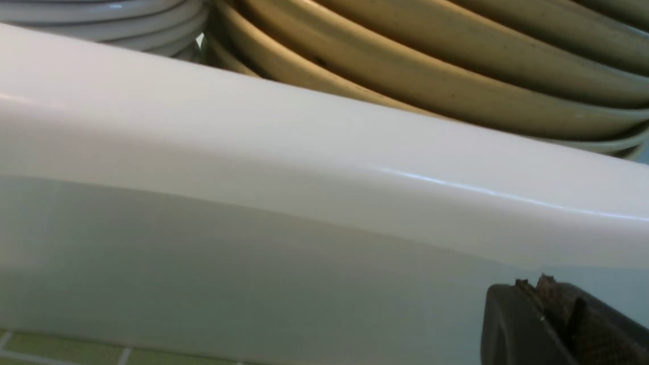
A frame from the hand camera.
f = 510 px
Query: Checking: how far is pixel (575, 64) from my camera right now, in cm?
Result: 15.9
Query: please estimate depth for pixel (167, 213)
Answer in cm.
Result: 12.7
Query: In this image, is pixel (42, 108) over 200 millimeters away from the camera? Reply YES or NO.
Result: NO
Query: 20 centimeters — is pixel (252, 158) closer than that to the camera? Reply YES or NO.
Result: YES
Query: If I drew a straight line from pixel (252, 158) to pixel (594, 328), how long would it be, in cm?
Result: 7.5
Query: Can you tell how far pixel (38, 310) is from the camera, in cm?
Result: 16.6
